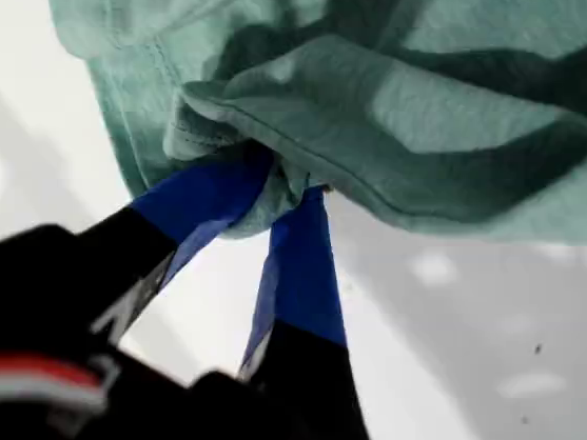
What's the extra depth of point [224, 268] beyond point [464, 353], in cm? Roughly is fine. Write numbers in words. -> Four centimetres
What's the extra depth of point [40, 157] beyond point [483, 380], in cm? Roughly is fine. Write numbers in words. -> Six centimetres
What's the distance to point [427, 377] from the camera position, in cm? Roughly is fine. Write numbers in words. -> Eighteen centimetres
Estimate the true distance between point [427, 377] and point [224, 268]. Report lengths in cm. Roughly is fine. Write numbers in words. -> Eight centimetres
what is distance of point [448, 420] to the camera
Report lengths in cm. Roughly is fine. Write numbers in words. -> Eighteen centimetres
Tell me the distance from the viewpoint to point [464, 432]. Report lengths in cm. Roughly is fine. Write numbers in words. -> Eighteen centimetres
